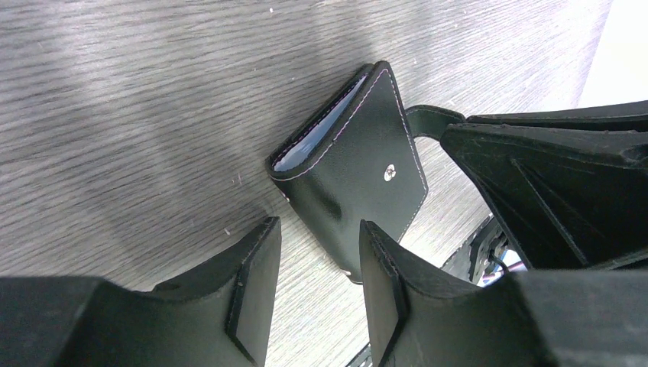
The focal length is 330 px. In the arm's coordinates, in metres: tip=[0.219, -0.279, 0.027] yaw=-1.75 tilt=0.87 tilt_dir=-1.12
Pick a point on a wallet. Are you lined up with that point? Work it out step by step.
Wallet: pixel (345, 170)
Where the gripper would land if lowered straight down: (316, 224)
Gap right in the image ≈ 0.014 m
Gap up in the image ≈ 0.024 m
Image right, in the arm's axes = (cos(yaw), sin(yaw)) = (cos(-1.75), sin(-1.75)) = (-0.178, -0.984)
Image up, in the arm's axes = (-sin(yaw), cos(yaw)) = (0.984, -0.178)
Move = gap right × image right + gap up × image up = 0.014 × (-0.178, -0.984) + 0.024 × (0.984, -0.178) = (0.021, -0.018) m
Goal = tip + move = (0.219, -0.279) + (0.021, -0.018) = (0.240, -0.297) m
Length of the move = √(0.021² + (-0.018)²) = 0.028 m
Lined up (within 0.02 m)? 0.028 ≥ 0.02, so no
